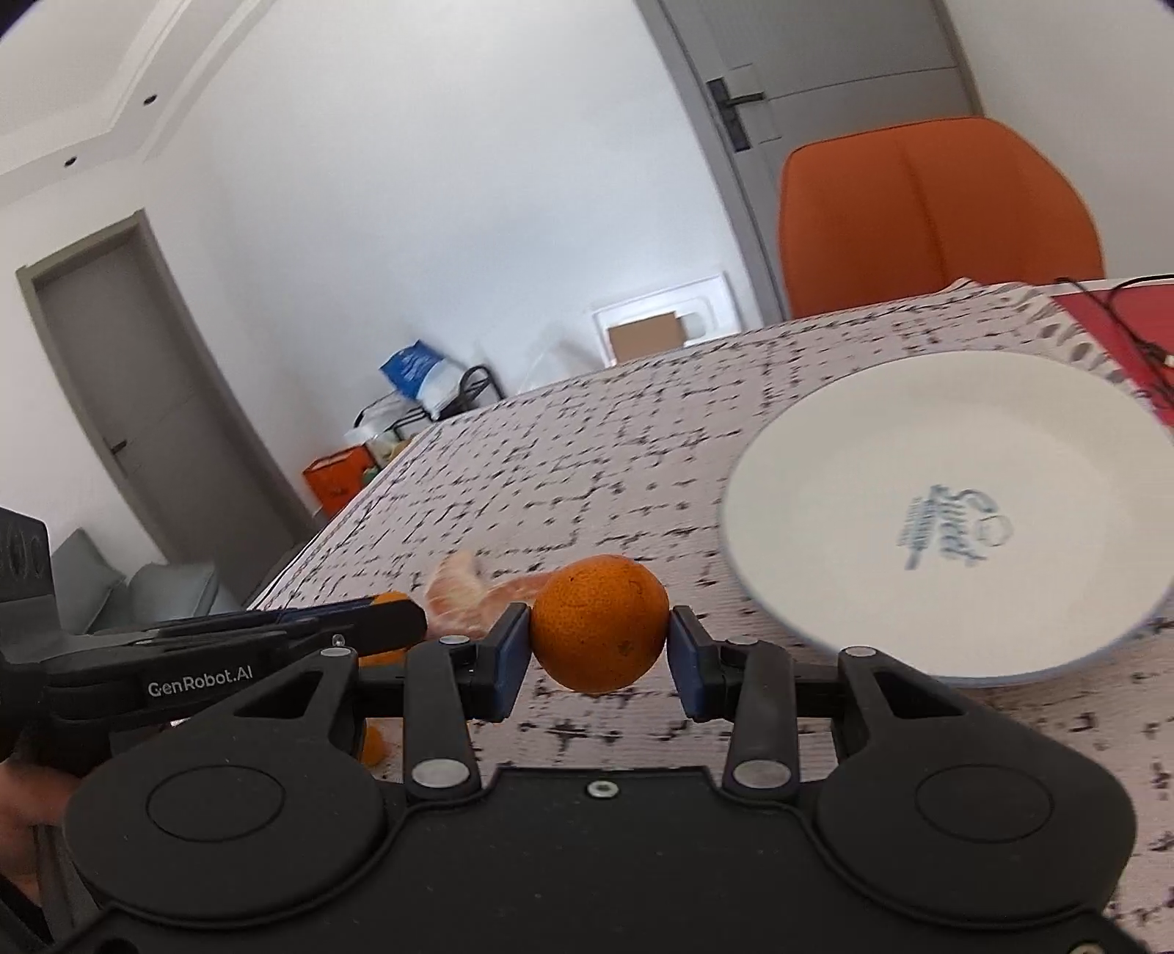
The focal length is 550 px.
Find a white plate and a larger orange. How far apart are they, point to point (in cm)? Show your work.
White plate: at (972, 514), depth ≈ 20.1 cm
Larger orange: at (601, 614), depth ≈ 11.9 cm
Difference across the image ≈ 16.3 cm
Depth difference = 20.1 − 11.9 = 8.2 cm
Distance = √(difference across the image² + depth difference²) = √(16.3² + 8.2²) = 18.2 cm
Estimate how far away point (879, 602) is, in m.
0.19
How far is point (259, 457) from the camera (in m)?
2.41
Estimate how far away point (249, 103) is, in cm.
155.8
